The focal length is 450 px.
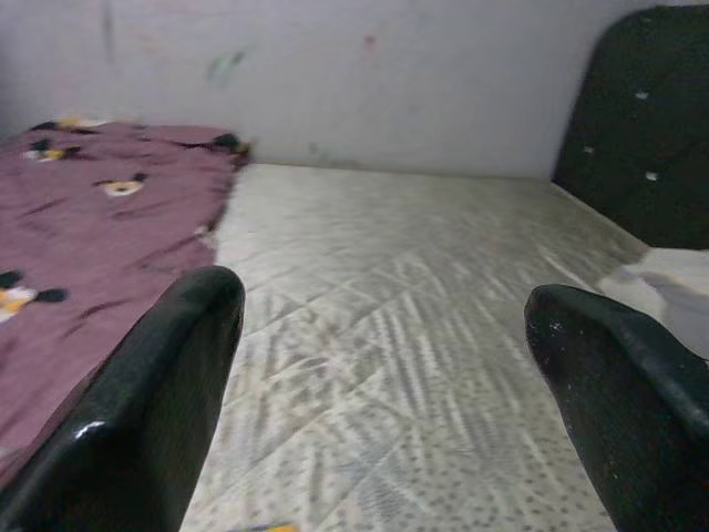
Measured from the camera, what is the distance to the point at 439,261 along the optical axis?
0.987 meters

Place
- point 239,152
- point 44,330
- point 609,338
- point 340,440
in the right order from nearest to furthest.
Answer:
point 609,338 → point 340,440 → point 44,330 → point 239,152

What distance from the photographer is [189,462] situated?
0.075 meters

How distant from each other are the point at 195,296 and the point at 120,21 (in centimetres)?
147.3

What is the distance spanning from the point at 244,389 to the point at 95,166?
0.863 m

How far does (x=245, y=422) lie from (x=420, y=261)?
1.782 ft

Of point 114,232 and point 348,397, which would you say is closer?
point 348,397

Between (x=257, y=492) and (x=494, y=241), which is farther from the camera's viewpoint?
(x=494, y=241)

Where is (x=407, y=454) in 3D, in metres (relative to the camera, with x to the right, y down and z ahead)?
(0.059, 0.228, 0.537)

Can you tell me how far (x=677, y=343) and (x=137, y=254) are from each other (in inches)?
34.56

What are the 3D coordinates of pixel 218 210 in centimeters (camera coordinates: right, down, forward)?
(-32.4, -12.7, 105.1)

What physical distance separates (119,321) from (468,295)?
60.4 cm

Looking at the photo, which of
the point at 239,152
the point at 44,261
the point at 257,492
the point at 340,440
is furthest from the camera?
the point at 239,152

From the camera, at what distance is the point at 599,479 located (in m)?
0.076

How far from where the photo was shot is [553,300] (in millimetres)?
92

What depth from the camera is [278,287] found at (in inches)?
32.48

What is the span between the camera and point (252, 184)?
127.1 centimetres

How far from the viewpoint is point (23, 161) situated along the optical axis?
1.128 m

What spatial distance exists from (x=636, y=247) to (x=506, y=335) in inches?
25.24

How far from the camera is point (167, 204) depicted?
1010mm

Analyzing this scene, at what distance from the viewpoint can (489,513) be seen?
483mm

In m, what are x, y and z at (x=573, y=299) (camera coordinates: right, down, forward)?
(0.042, 0.007, 0.087)

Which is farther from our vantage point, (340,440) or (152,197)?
(152,197)
